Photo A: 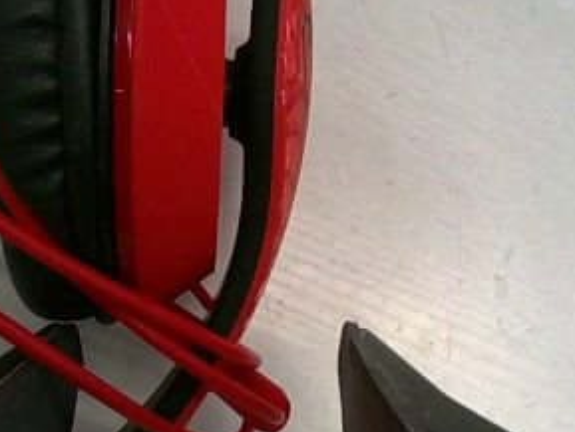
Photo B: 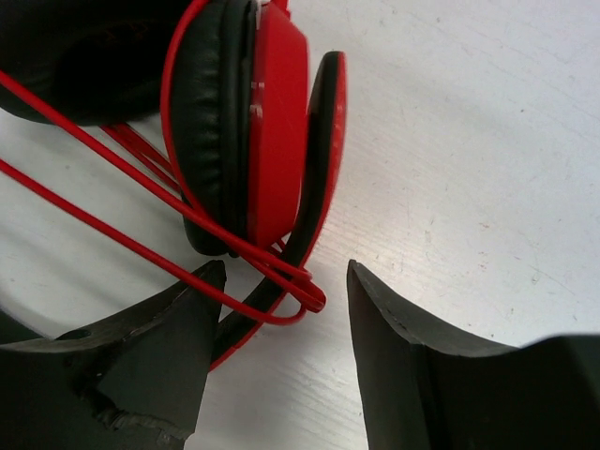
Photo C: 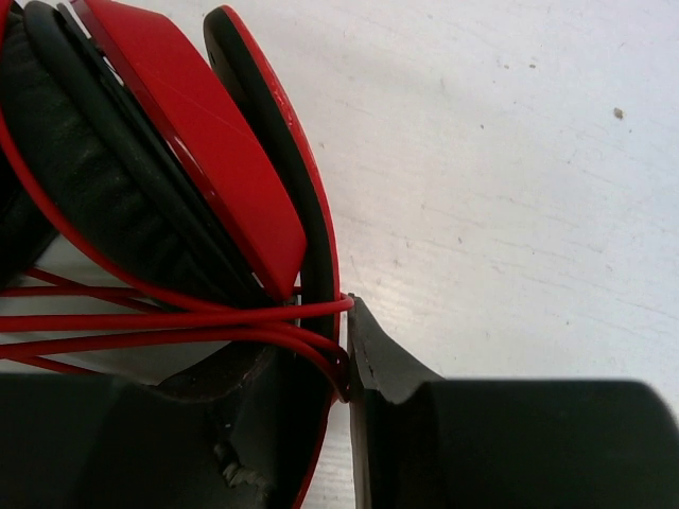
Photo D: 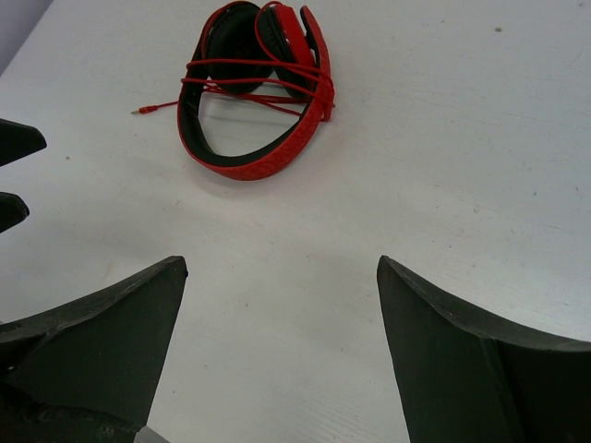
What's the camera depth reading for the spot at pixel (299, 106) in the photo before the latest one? 16.8 centimeters
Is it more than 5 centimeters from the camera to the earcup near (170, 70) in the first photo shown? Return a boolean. True
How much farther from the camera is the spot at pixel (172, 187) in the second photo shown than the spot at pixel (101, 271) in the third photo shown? 3.1 centimeters
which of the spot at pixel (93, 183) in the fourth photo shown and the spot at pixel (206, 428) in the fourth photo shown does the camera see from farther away The spot at pixel (93, 183) in the fourth photo shown
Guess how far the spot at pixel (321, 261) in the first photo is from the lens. 19.8 centimeters
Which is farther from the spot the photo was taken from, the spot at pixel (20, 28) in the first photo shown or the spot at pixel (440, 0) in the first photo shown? The spot at pixel (440, 0) in the first photo shown
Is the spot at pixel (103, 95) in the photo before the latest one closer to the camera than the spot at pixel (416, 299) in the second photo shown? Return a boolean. True
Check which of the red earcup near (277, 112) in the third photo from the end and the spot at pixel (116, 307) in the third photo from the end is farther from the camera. The spot at pixel (116, 307) in the third photo from the end
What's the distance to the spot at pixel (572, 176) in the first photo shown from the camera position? 21.2 centimeters
